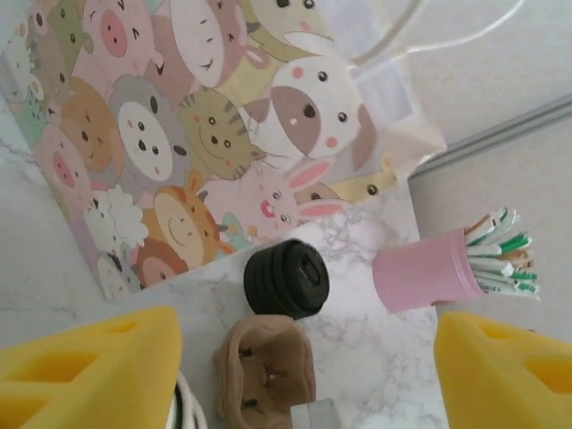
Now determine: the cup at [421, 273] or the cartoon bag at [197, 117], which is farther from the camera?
The cup, it's more distant.

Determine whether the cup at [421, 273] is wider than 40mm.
Yes

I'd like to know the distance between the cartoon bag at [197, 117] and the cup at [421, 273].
Approximately 49.3cm.

